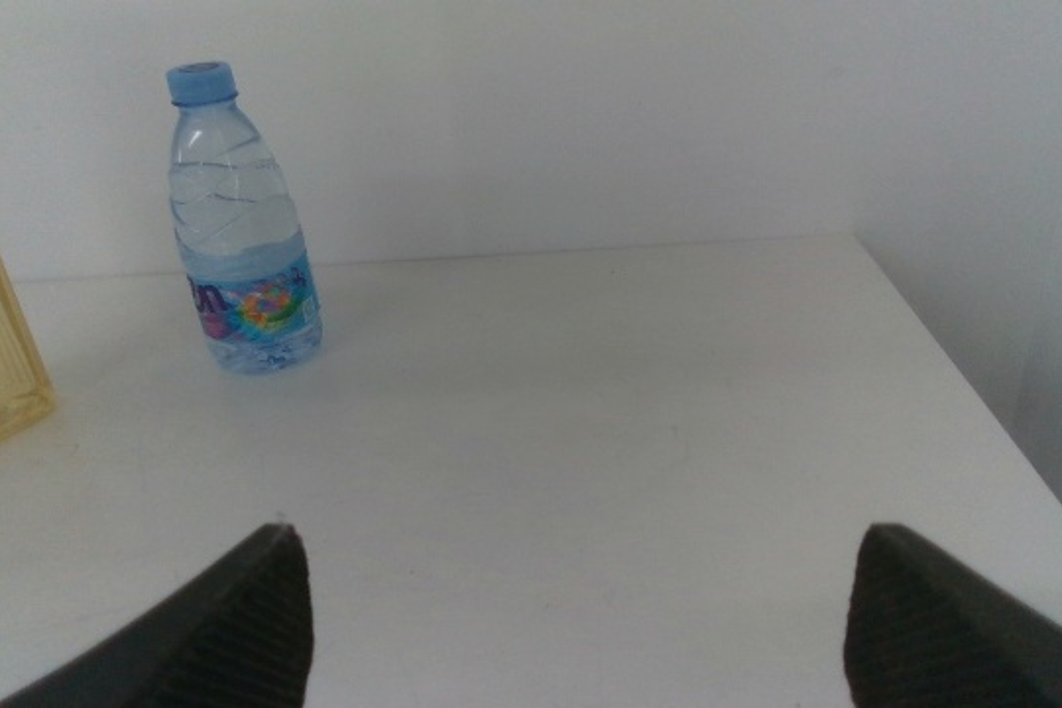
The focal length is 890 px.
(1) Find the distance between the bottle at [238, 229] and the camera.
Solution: 477 mm from the camera.
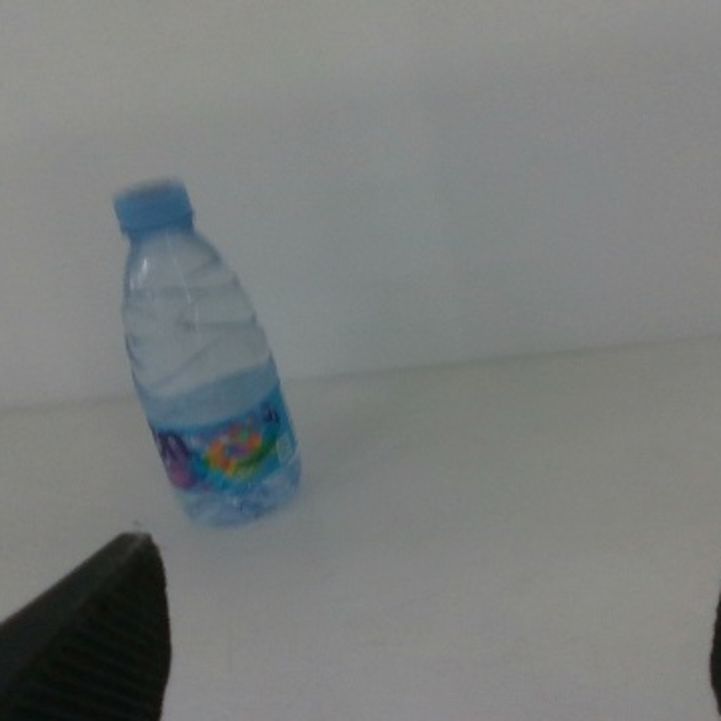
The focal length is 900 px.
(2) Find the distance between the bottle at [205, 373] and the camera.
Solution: 415 mm from the camera.
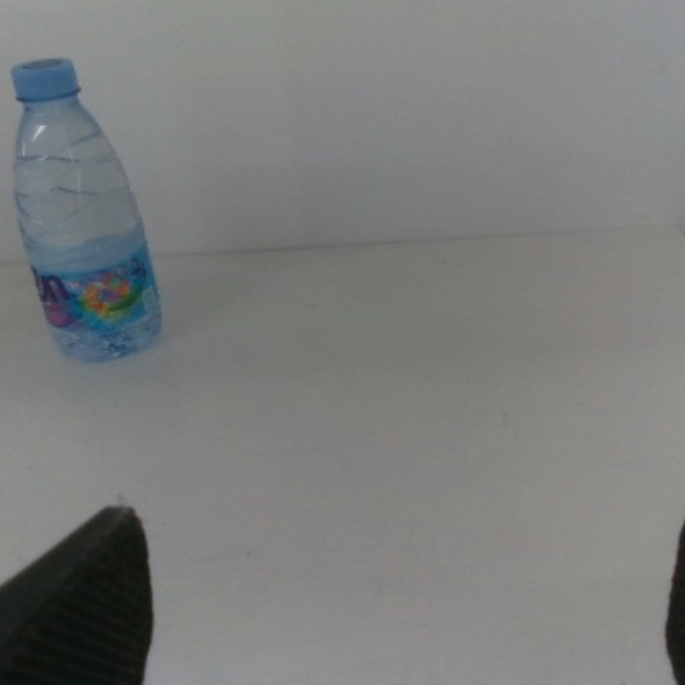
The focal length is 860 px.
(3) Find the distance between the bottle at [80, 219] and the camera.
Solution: 476 mm from the camera.
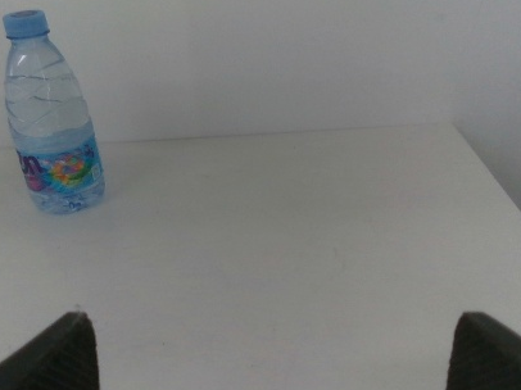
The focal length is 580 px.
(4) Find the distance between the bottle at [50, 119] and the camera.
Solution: 476 mm from the camera.
